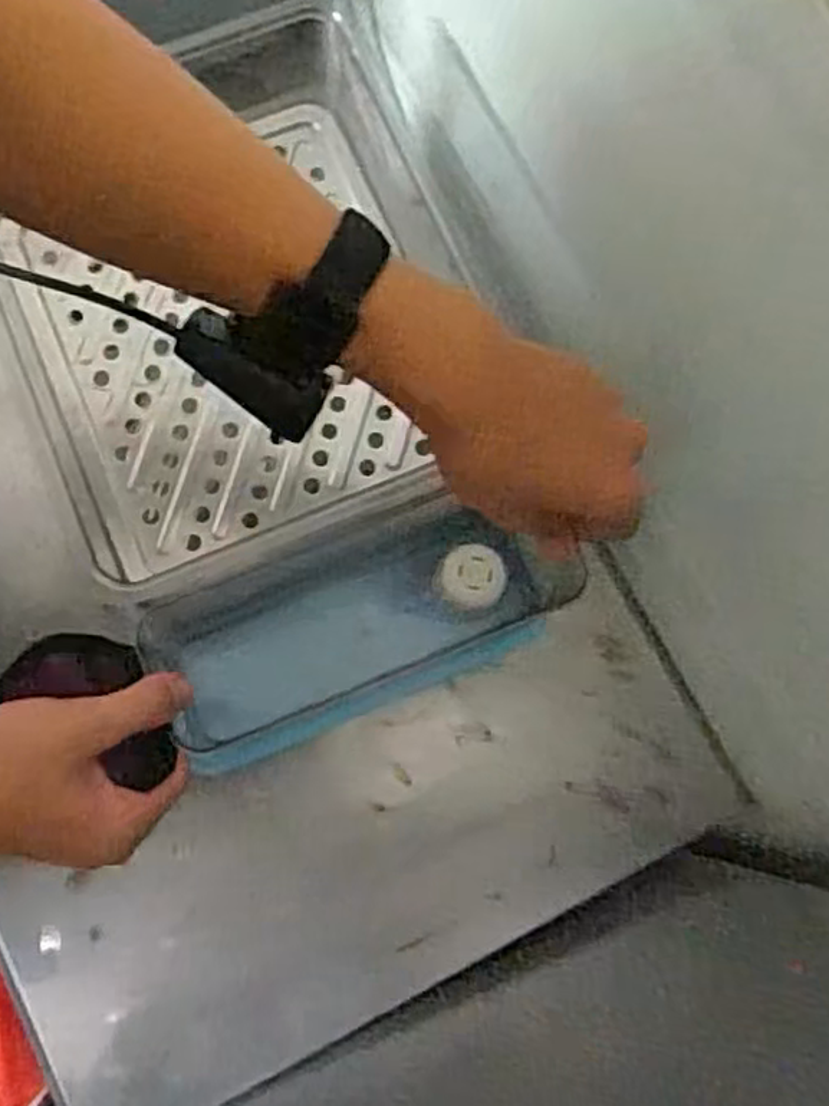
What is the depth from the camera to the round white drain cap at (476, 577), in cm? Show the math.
Opposite edges: (436, 577), (508, 577)
Real span across the line of sight ≈ 4.3 cm
Span in the image = 508 - 436 = 72 px
Focal length ≈ 950 px
Distance = focal length × real span / span in the image = 950 × 4.3 / 72 = 56.7 cm
